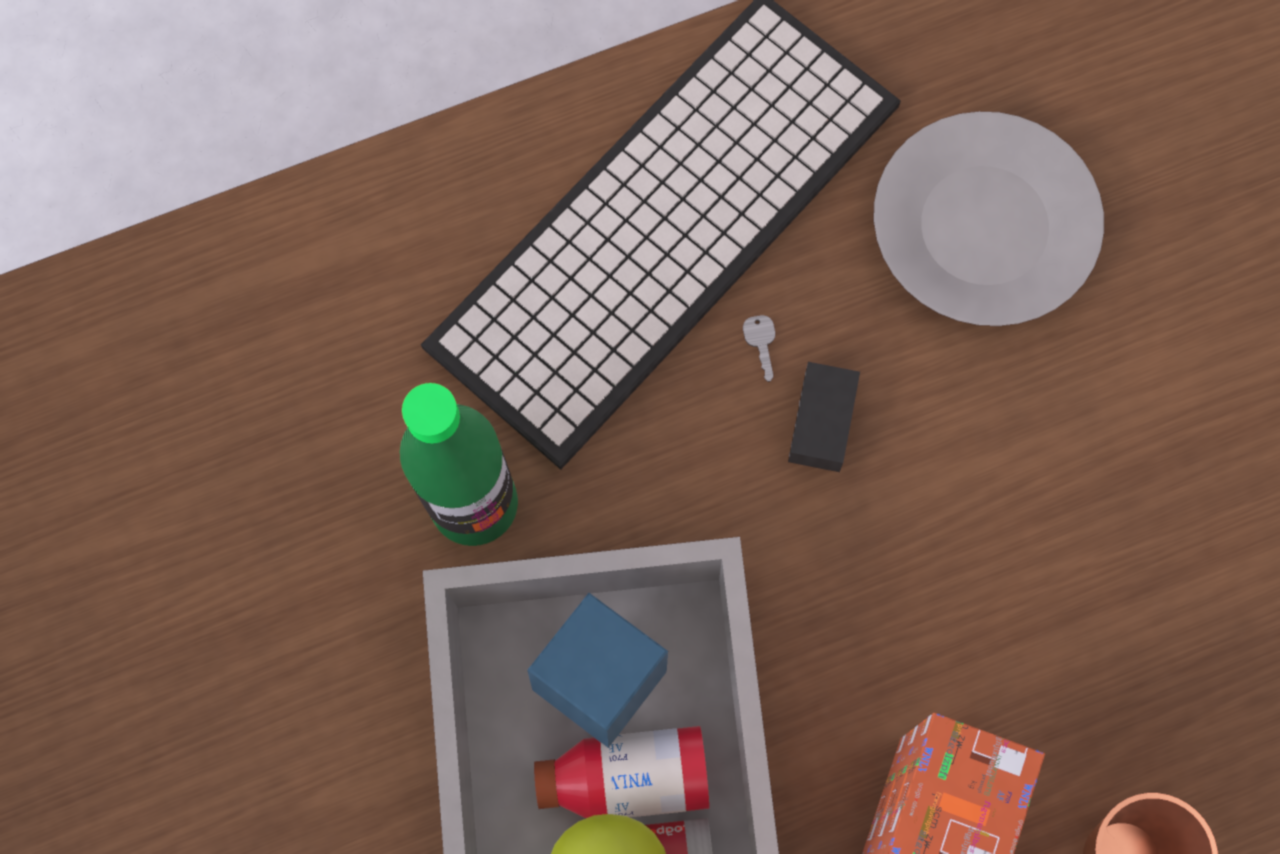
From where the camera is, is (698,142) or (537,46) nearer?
(698,142)

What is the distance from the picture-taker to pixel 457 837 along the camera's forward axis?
1080 mm

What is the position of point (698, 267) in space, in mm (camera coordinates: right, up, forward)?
(40, 110, 1235)

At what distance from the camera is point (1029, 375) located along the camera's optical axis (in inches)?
48.38

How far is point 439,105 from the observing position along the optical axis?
2.178 m

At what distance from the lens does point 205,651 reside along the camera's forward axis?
1.188 meters

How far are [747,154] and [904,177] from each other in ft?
0.364

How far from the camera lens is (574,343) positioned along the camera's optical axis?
1222 mm

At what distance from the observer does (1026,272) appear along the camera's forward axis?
124.4cm

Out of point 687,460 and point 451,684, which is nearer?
point 451,684

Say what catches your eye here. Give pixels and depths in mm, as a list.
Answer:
- bottle [628,775]: 1108 mm

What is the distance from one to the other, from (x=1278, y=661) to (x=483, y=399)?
0.554 meters

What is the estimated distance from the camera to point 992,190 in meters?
1.261

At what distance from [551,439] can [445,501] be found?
14.7 centimetres

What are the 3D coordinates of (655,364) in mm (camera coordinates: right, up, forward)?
(11, 43, 1224)

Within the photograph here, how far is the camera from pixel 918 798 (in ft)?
3.290

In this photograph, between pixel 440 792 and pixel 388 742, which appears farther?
pixel 388 742

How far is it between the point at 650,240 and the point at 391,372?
20.1 centimetres
